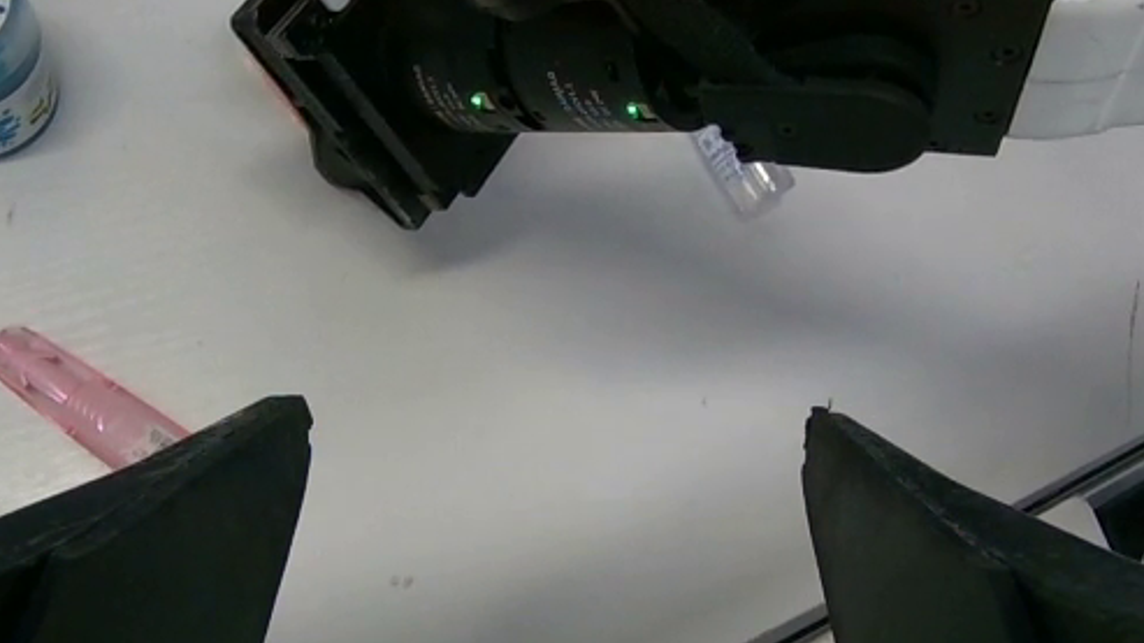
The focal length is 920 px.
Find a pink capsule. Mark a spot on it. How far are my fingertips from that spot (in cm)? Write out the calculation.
Where the fingertips would meet: pixel (550, 423), depth ≈ 14.9 cm
Pink capsule: pixel (73, 416), depth ≈ 33.6 cm
Forward = object depth - fingertip depth = 33.6 - 14.9 = 18.7 cm
Right of the fingertips ≈ -18.5 cm
Down from the fingertips ≈ 1.9 cm
Distance = √(forward² + right² + down²) = √(18.7² + (-18.5)² + 1.9²) = 26.4 cm
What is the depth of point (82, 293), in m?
0.36
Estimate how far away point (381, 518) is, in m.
0.37
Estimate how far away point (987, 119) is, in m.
0.22
